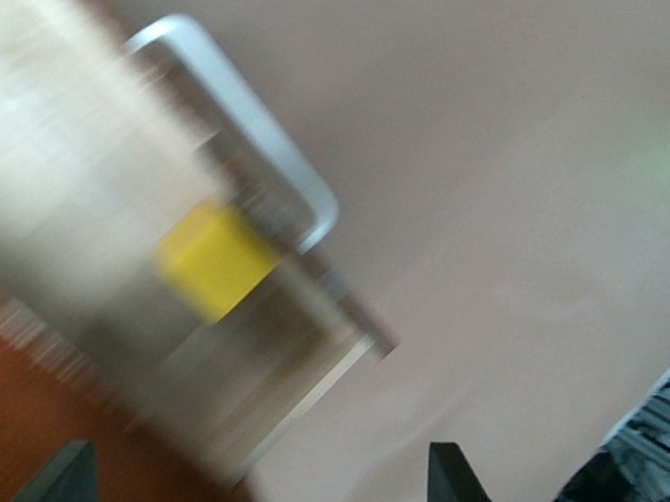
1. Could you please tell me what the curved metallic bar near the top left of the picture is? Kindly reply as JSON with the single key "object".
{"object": "handle"}
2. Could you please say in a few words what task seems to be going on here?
Moving a block in or out of a drawer
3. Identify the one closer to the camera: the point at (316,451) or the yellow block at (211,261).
The yellow block at (211,261)
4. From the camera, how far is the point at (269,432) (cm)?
Approx. 37.4 centimetres
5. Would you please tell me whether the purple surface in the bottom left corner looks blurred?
The surface in the bottom left corner does look blurred, but it is reddish-brown rather than purple.
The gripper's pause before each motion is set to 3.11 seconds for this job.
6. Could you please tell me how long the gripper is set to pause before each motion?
The gripper is set to pause for 3.11 seconds before each motion.
